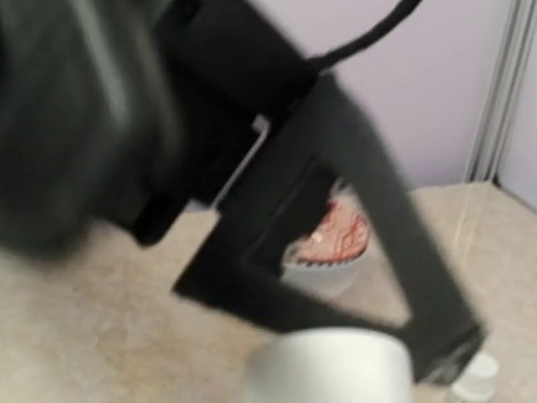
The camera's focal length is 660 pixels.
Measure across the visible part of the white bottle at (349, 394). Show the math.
Physical size ~ 2.3 cm
Edge pixels: (243, 394), (412, 394)
Size in the image = 412 - 243 = 169 px
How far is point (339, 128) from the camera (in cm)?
15.8
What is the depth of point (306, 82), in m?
0.16
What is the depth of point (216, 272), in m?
0.16
